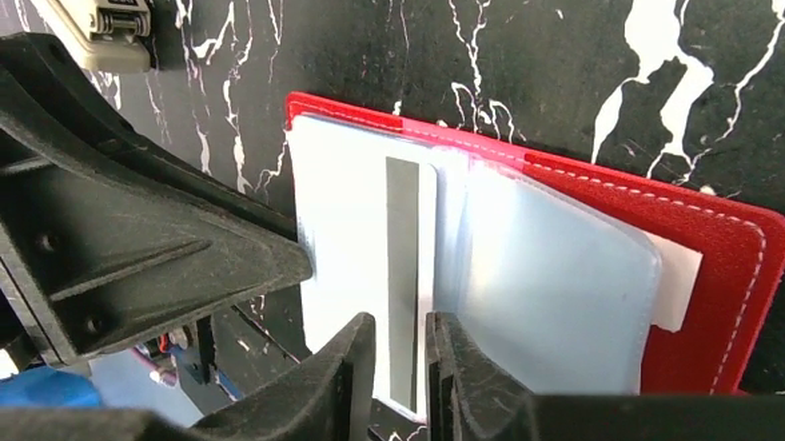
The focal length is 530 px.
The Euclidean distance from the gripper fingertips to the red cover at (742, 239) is 8.7 cm.
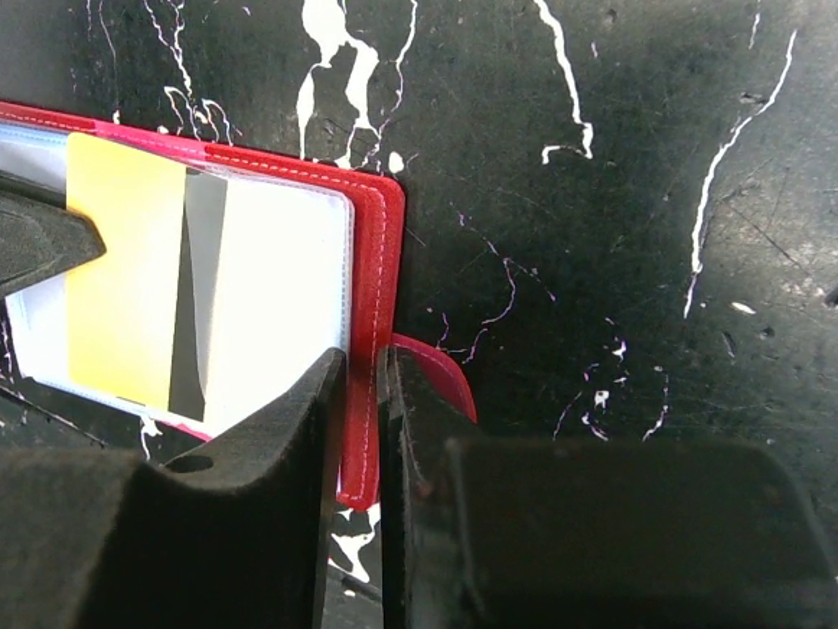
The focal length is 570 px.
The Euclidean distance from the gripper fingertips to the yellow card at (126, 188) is 8.0 cm.
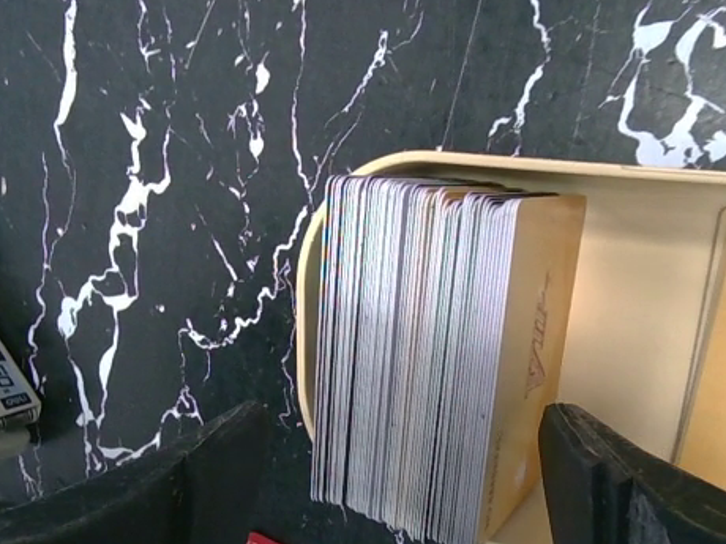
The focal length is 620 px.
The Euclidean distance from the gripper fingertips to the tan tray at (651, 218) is 8.5 cm.
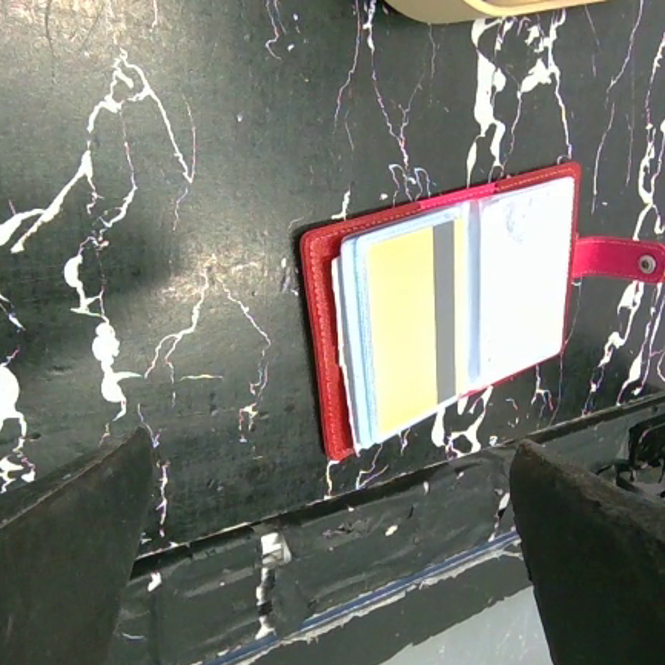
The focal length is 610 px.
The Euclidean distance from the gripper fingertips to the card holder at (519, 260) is 17.5 cm.
